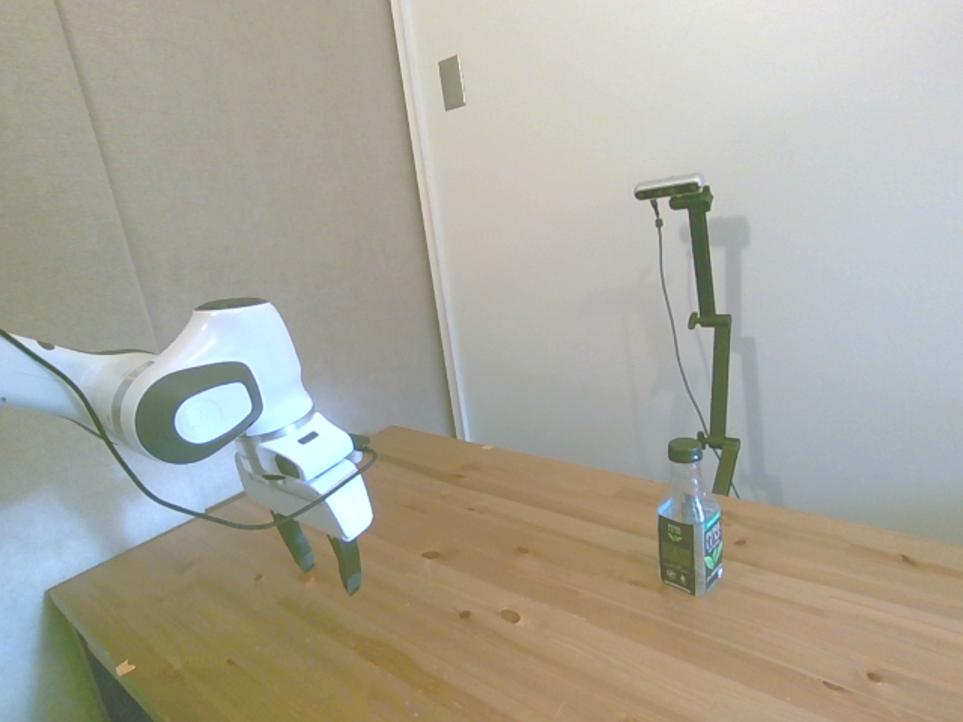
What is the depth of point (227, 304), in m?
0.56
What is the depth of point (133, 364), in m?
0.55
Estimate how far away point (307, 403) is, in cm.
61.8
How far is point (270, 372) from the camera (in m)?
0.58
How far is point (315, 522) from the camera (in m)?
0.63
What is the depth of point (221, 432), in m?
0.53
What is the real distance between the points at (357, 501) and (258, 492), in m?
0.17
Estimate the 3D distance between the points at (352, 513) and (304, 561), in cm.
17.6
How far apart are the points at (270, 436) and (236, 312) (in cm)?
12.8
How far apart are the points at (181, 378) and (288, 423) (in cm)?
11.9
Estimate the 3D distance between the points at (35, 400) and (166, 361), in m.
0.12
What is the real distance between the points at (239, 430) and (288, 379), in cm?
7.2
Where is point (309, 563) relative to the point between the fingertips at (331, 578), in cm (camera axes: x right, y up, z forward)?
-3.3, 1.1, 2.1
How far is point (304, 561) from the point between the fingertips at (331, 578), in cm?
4.3
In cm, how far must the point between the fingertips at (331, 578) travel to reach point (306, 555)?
4.5
